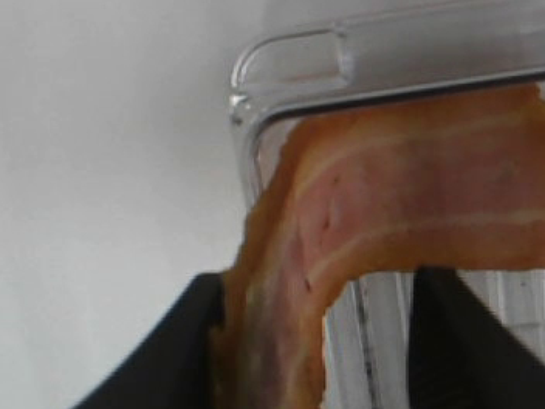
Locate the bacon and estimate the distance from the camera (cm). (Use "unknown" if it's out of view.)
(431,195), 17.4 cm

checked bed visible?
No.

